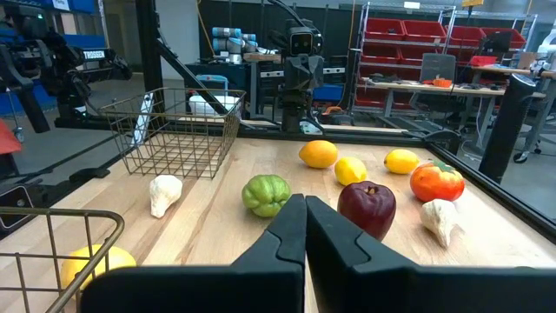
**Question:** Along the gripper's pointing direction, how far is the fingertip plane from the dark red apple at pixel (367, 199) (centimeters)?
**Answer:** The dark red apple at pixel (367, 199): 19.7 centimeters.

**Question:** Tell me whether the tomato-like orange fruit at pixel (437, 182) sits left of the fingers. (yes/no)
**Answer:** no

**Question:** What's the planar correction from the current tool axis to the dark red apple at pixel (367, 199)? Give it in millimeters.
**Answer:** To line the gripper up with the dark red apple at pixel (367, 199) in its own frame, it should move 92 millimeters right and 107 millimeters down.

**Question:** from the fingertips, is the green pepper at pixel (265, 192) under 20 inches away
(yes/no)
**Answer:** yes

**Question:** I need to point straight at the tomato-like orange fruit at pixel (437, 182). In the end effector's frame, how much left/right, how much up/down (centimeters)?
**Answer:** The gripper should go 24.2 centimeters right and 13.9 centimeters down.

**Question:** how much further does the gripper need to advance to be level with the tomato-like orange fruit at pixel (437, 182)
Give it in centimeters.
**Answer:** 31.3 centimeters more.

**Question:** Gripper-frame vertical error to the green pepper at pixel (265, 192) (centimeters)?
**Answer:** For the arm to point straight at the green pepper at pixel (265, 192), its up/down shift in the gripper's own frame is 12.5 centimeters down.

